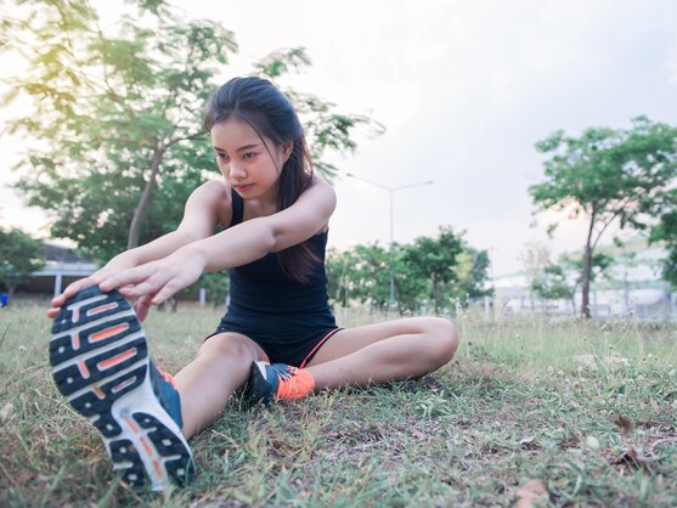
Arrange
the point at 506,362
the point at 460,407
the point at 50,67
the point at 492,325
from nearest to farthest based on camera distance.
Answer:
1. the point at 460,407
2. the point at 506,362
3. the point at 492,325
4. the point at 50,67

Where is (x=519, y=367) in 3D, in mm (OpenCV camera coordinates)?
(1003, 629, 2579)

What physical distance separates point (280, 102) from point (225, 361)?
39.0 inches

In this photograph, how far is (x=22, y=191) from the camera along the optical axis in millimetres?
14550

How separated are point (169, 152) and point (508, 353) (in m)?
9.04

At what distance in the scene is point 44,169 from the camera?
8609 mm

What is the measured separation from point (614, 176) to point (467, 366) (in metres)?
12.8

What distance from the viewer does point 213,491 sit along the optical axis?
1.06m

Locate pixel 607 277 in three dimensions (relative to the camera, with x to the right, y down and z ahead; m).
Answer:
(12.63, 1.11, 21.77)

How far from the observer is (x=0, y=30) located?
6.89 m

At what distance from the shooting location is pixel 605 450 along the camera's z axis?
123 centimetres

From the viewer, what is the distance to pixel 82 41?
7571mm

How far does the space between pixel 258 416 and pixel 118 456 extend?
631 mm

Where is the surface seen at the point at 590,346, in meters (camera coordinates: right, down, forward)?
(1.64, 0.60, 3.02)

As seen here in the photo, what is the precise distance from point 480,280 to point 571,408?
37114mm

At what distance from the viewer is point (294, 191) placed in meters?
1.98

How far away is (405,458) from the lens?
4.04 ft

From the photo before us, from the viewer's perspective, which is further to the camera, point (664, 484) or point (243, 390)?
point (243, 390)

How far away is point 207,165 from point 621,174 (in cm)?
1118

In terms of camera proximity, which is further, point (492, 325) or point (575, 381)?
point (492, 325)

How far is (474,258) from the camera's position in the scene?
39510 mm

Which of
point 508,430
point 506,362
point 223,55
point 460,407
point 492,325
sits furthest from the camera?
point 223,55

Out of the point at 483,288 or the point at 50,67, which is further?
the point at 483,288
